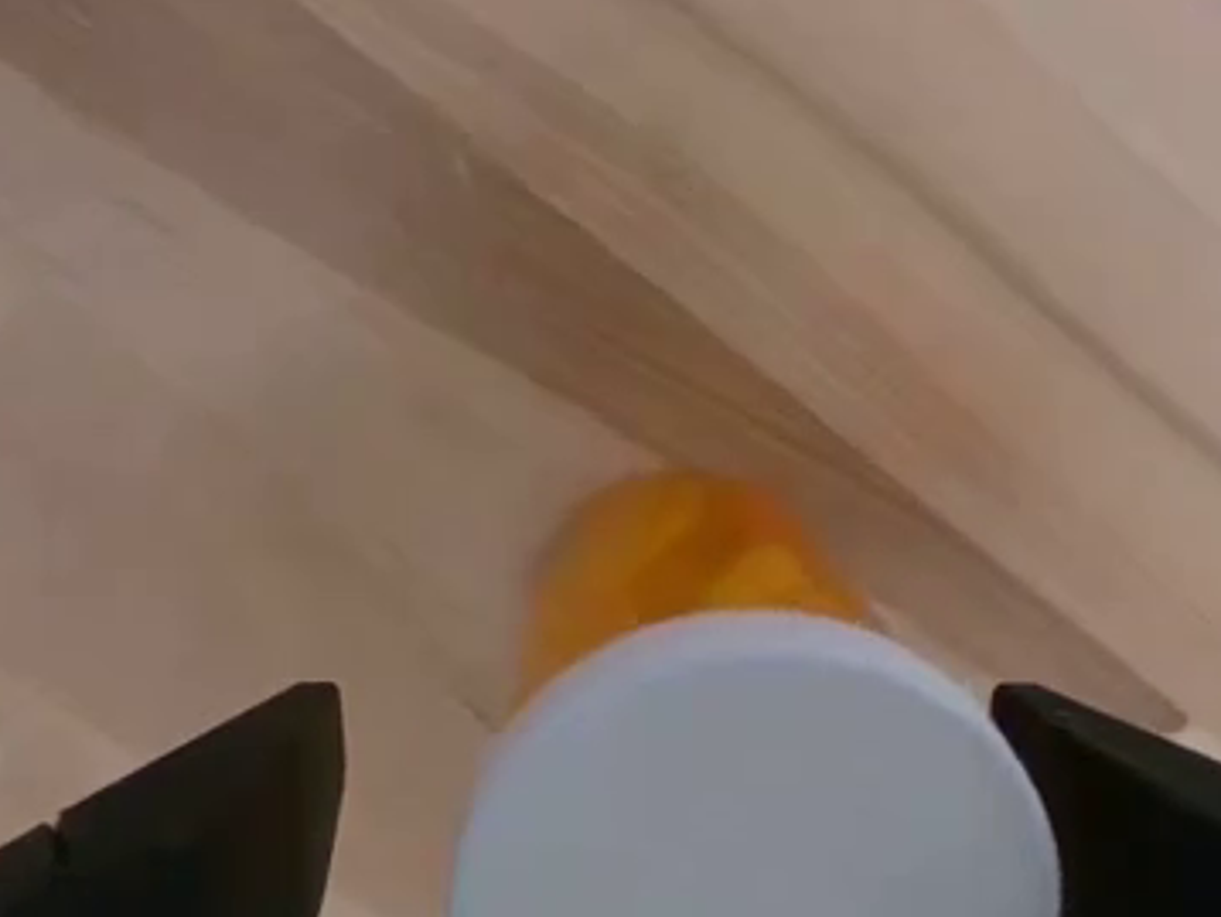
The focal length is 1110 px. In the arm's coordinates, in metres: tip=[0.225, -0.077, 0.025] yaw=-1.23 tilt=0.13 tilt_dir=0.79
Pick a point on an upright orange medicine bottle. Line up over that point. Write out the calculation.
Upright orange medicine bottle: pixel (738, 819)
Spot straight below the gripper: (681, 721)
Offset right in the image ≈ 0.003 m
Offset up in the image ≈ 0.006 m (measured in the arm's xy plane; from this camera angle, the point appears below the landing spot)
Image right, in the arm's axes = (cos(yaw), sin(yaw)) = (cos(-1.23), sin(-1.23)) = (0.334, -0.942)
Image up, in the arm's axes = (-sin(yaw), cos(yaw)) = (0.942, 0.334)
Move = offset right · image right + offset up · image up = 0.003 · (0.334, -0.942) + 0.006 · (0.942, 0.334) = (0.007, -0.001) m
Target = tip + move = (0.225, -0.077) + (0.007, -0.001) = (0.232, -0.078) m
Length of the move = √(0.007² + (-0.001)²) = 0.007 m
Already lined up (within 0.02 m)? 0.007 < 0.02, so yes
